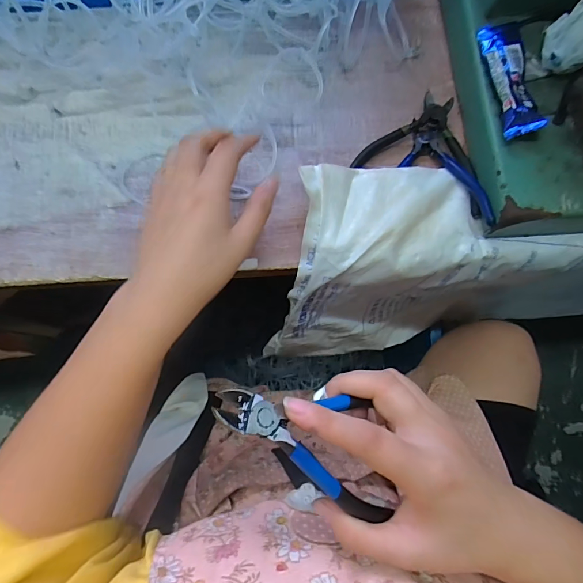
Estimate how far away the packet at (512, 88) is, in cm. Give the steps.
Edge pixels: (497, 25), (527, 134)
Actual span ≈ 9.5 cm
Span in pixels = sqrt((527 - 497)^2 + (134 - 25)^2) = 113 px
Focal length ≈ 390 px
Distance from the camera = focal length * actual span / span in pixels = 390 * 9.5 / 113 = 32.8 cm
